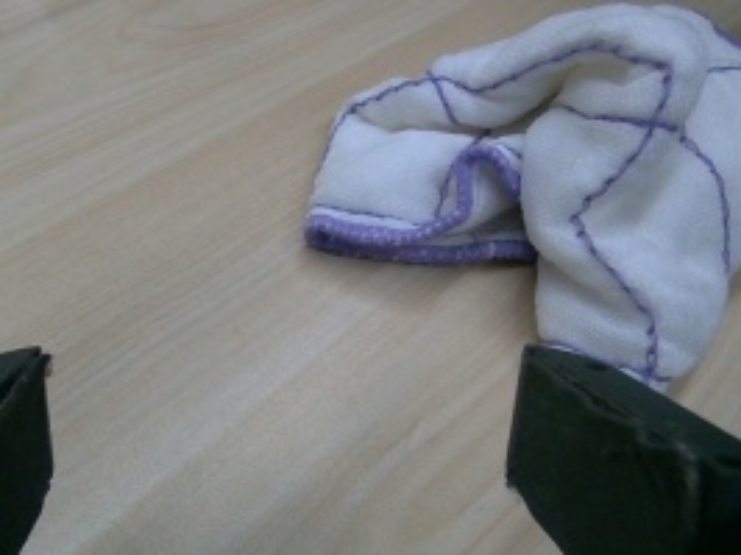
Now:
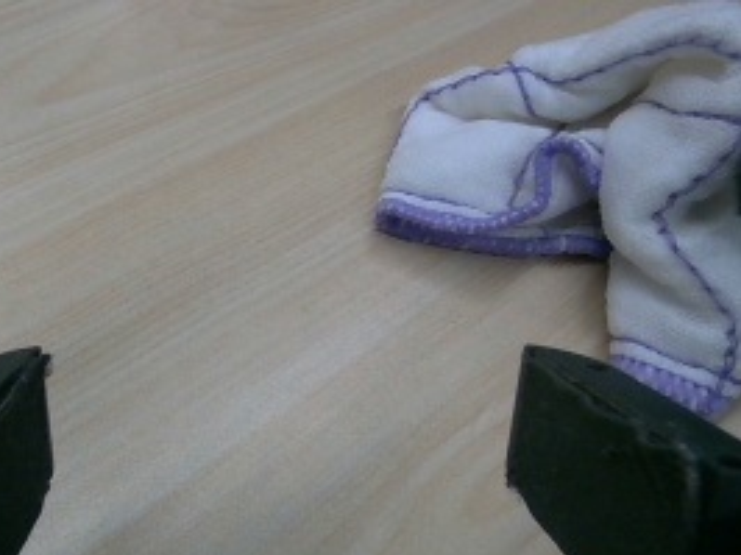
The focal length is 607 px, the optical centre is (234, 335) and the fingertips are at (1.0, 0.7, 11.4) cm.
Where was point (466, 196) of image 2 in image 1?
[392, 208]
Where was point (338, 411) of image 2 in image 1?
[271, 434]
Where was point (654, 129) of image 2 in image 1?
[567, 133]
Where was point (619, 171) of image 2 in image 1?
[537, 176]
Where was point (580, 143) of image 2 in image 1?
[499, 150]
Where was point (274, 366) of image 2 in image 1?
[207, 392]
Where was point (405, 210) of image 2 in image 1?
[331, 226]
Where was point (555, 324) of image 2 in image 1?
[488, 331]
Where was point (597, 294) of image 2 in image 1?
[527, 298]
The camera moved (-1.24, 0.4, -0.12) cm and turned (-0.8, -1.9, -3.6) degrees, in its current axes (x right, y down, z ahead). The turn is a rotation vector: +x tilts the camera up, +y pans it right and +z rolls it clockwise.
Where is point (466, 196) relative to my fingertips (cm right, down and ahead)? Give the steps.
In image 1: (392, 208)
Lens distortion: small
With the camera's turn undone = (392, 208) rotated by (0.8, 1.9, 3.6) degrees = (422, 209)
Parallax in x = 422 − 466 = -44 px
Pixels from centre = 422 − 234 = 188 px
Depth = (focal length × move right − pixels from centre × move ahead) / parallax = (607 × (-1.24) − 188 × (-0.12)) / (-44) = (-752.68 − (-22.56)) / (-44) = -730.12 / (-44) = 16.6 cm
Right of the camera = (x − centre x) × depth / focal length = (466 − 234) × 16.6 / 607 = 6.3 cm
Down from the camera = (y − centre y) × depth / focal length = (196 − 335) × 16.6 / 607 = -3.8 cm
From the fingertips = (right, down, depth) − fingertips = (6.3, -3.8, 16.6) − (1.0, 0.7, 11.4) = (5.3, -4.5, 5.2) cm
Between the fingers? no
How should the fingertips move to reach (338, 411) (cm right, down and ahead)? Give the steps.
In image 1: (271, 434)
Lens distortion: small
With the camera's turn undone = (271, 434) rotated by (0.8, 1.9, 3.6) degrees = (285, 428)
Parallax in x = 285 − 338 = -53 px
Pixels from centre = 285 − 234 = 51 px
Depth = (focal length × move right − pixels from centre × move ahead) / parallax = (607 × (-1.24) − 51 × (-0.12)) / (-53) = (-752.68 − (-6.12)) / (-53) = -746.56 / (-53) = 14.1 cm
Right of the camera = (x − centre x) × depth / focal length = (338 − 234) × 14.1 / 607 = 2.4 cm
Down from the camera = (y − centre y) × depth / focal length = (411 − 335) × 14.1 / 607 = 1.8 cm
From the fingertips = (right, down, depth) − fingertips = (2.4, 1.8, 14.1) − (1.0, 0.7, 11.4) = (1.4, 1.1, 2.7) cm
Between the fingers? no
